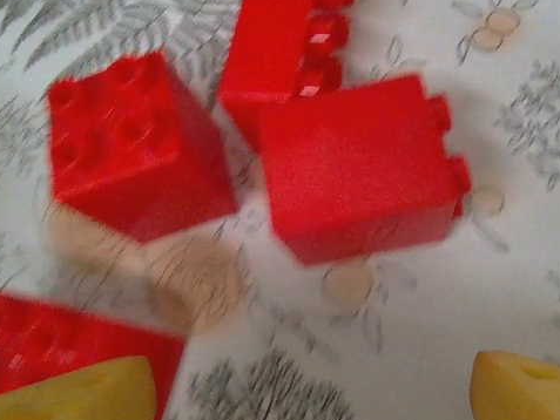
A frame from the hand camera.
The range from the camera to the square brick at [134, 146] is ten centimetres.
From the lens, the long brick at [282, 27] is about eleven centimetres away.
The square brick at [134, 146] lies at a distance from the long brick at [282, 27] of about five centimetres.
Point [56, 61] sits seventeen centimetres from the camera.
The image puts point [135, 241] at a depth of fourteen centimetres.
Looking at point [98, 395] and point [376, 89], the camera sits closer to point [98, 395].
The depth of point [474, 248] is eleven centimetres.
